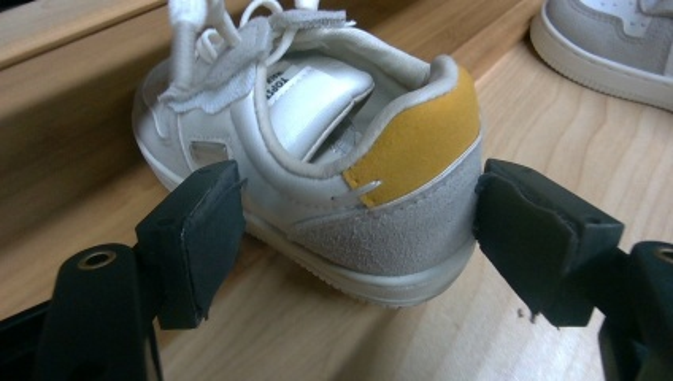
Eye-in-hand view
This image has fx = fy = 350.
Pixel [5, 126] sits 19.2 centimeters from the camera.
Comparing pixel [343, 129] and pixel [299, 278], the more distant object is pixel [299, 278].
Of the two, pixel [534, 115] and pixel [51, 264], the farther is pixel [534, 115].
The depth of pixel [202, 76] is 12.2 centimeters.
